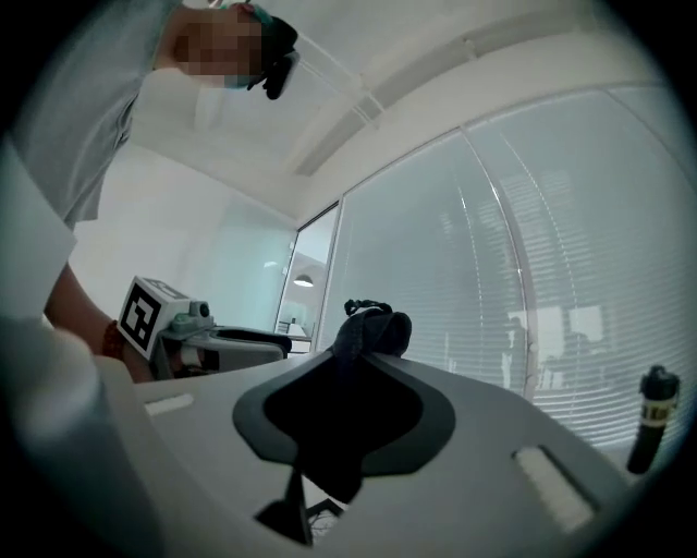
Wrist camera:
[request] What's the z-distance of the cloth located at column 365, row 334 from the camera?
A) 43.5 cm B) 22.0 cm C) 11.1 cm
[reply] C
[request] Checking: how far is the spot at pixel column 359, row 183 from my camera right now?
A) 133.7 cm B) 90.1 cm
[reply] A
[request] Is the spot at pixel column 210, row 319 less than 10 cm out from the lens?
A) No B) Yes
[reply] A
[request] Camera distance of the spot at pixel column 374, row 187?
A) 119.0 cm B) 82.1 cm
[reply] A
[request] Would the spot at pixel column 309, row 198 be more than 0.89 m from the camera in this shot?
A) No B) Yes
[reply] B
